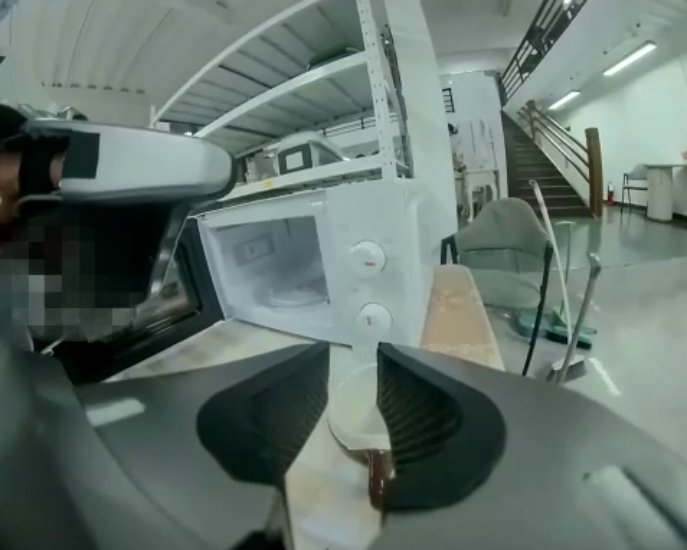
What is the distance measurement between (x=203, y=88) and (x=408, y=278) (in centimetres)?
184.2

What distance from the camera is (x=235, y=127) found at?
1051 millimetres

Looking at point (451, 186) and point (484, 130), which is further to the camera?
point (484, 130)

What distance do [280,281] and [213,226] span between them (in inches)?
8.62

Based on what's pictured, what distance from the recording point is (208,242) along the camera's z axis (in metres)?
0.412

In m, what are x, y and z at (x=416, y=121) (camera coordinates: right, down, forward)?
(0.375, -0.781, 0.905)

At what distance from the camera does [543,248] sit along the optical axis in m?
0.723

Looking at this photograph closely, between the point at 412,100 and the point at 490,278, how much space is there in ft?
3.238

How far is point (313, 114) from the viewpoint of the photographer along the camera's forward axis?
109.3cm

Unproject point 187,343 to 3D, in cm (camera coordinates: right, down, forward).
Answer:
(-32.2, 15.1, 40.5)

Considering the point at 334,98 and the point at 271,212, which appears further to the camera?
the point at 334,98

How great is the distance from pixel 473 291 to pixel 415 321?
0.845 feet

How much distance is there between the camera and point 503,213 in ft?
3.028

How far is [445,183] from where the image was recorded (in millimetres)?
975

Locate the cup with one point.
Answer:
(352, 413)

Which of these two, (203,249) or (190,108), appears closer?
(203,249)

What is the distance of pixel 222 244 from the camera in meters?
0.444

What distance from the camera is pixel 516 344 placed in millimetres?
1022
